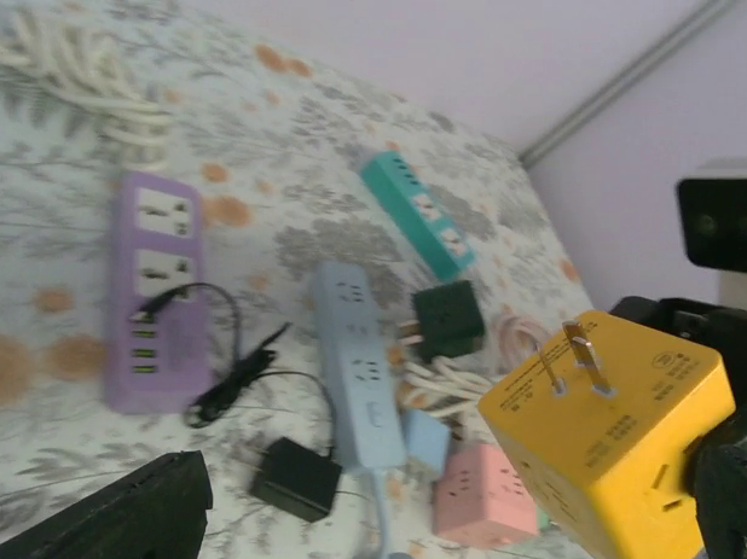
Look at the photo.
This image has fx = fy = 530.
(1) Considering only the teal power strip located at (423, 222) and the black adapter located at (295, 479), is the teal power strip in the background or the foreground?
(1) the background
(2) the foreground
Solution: 1
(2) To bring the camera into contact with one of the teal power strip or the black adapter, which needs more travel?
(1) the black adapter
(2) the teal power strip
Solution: 2
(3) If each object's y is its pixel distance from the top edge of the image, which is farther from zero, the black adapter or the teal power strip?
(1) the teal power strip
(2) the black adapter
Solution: 2
